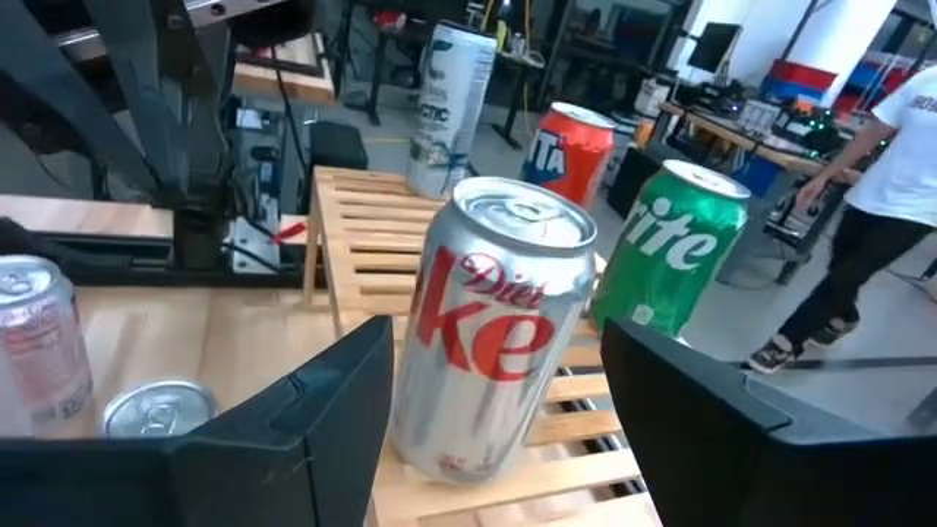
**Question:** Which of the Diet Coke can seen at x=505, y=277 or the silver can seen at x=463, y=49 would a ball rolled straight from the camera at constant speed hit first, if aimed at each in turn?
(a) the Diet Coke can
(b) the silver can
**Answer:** a

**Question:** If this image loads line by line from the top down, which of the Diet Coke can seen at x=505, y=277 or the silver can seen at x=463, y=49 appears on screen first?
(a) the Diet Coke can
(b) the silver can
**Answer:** b

